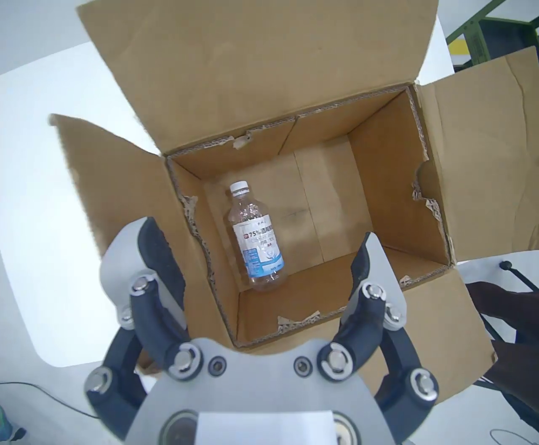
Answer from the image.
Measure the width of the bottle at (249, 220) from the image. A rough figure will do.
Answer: 2 inches
